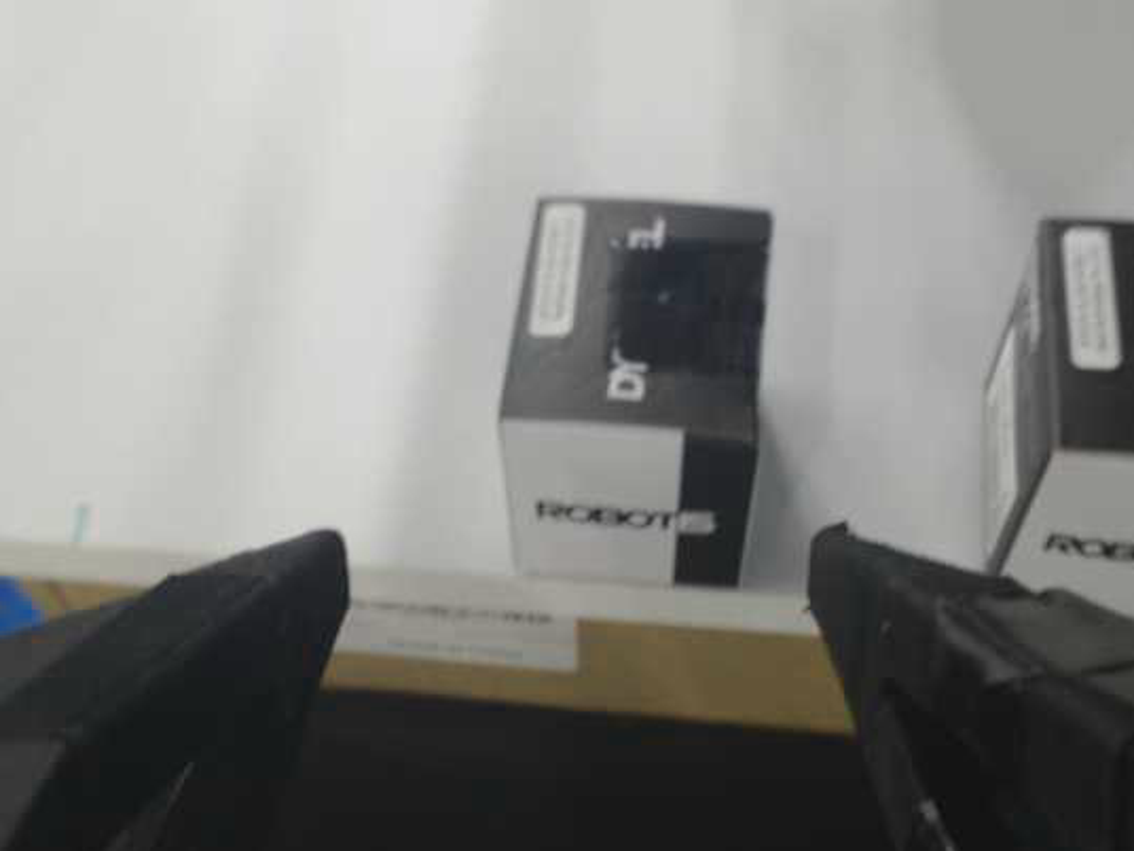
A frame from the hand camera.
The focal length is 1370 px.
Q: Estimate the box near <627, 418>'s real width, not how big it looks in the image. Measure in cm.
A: Roughly 4.5 cm.
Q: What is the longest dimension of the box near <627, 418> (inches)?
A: around 3.0 in
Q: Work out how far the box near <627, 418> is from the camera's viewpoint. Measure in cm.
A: Depth: 24.7 cm.
